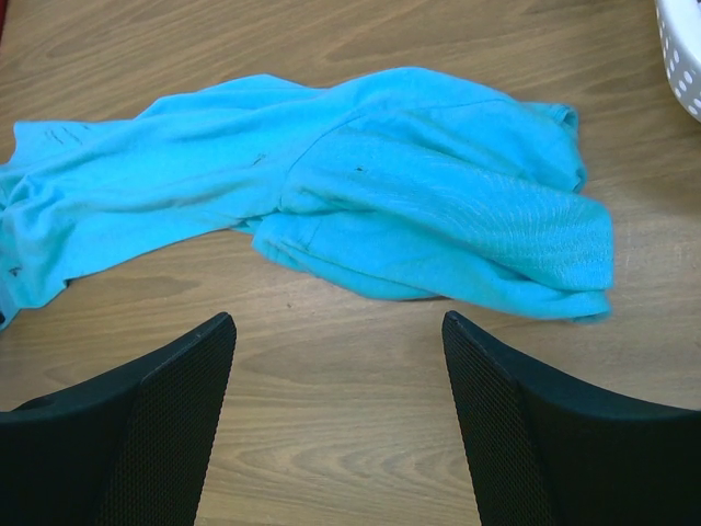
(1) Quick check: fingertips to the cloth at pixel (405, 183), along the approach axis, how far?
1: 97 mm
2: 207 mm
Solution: 1
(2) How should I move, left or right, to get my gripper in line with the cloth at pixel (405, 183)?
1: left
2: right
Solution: 2
